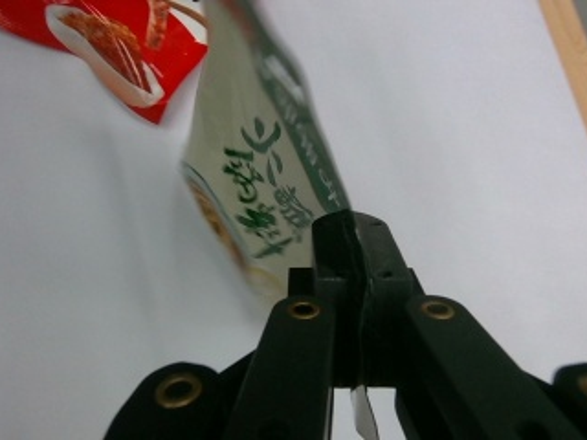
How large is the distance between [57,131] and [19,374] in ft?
0.423

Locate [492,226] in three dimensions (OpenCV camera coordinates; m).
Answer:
(0.155, 0.005, 0.302)

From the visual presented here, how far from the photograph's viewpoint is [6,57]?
0.228 meters

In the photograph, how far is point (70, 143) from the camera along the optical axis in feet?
0.749

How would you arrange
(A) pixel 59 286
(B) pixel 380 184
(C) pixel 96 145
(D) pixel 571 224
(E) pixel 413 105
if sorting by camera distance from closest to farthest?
(A) pixel 59 286
(C) pixel 96 145
(B) pixel 380 184
(E) pixel 413 105
(D) pixel 571 224

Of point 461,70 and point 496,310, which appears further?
point 461,70

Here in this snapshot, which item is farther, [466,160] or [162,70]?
[466,160]

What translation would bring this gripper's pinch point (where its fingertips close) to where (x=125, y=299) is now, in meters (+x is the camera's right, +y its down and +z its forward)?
(-0.104, 0.037, 0.108)

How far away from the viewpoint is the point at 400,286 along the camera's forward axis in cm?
7.6

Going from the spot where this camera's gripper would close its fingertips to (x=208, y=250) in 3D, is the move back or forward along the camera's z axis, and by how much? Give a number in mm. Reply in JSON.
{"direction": "forward", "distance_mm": 125}

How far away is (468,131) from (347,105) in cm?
10.7

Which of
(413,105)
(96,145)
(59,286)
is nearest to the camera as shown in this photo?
(59,286)

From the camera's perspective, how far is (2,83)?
0.738 ft

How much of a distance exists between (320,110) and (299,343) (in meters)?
0.240

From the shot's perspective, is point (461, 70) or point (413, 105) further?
point (461, 70)

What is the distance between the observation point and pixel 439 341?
0.060m

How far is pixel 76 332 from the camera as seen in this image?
0.689 ft

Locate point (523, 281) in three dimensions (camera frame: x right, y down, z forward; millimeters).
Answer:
(179, 48, 299)

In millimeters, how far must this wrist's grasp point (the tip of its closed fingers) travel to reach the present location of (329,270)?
28

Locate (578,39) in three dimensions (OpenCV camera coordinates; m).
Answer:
(0.308, -0.195, 0.413)

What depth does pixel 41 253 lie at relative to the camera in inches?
8.39

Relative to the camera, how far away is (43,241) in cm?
21.4

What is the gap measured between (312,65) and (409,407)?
0.859 feet

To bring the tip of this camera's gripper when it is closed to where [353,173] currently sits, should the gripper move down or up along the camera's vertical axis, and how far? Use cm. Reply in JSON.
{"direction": "up", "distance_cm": 3.9}

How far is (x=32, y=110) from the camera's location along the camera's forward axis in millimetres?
226

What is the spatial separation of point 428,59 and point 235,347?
265mm

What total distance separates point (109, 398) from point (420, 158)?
252mm
